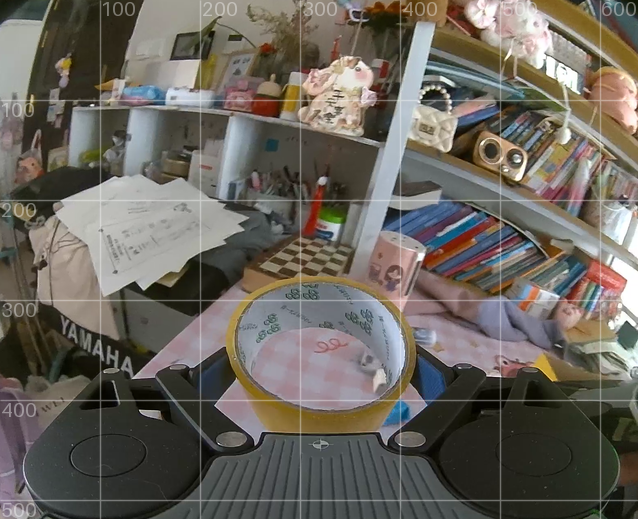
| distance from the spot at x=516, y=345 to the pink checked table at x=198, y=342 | 0.658 metres. |
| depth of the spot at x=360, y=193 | 0.907 metres. |
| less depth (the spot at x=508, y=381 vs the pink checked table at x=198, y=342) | The spot at x=508, y=381. |
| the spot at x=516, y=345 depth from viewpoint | 0.577 metres. |
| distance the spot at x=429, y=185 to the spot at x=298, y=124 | 0.351 metres. |
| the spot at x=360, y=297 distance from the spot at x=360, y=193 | 0.797 metres. |
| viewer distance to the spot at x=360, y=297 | 0.149 metres. |
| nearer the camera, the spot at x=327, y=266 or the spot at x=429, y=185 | The spot at x=327, y=266. |
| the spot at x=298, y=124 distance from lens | 0.683 metres. |
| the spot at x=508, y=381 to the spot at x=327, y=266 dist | 0.519 metres. |
